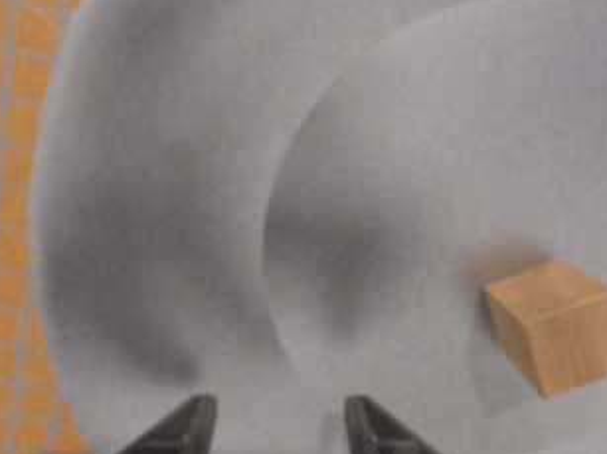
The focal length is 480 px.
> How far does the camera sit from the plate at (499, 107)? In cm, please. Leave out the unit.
9.7
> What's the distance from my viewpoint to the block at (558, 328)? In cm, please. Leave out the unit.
9.1
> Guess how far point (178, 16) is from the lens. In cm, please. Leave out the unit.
7.9
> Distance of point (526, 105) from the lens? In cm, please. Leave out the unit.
9.7
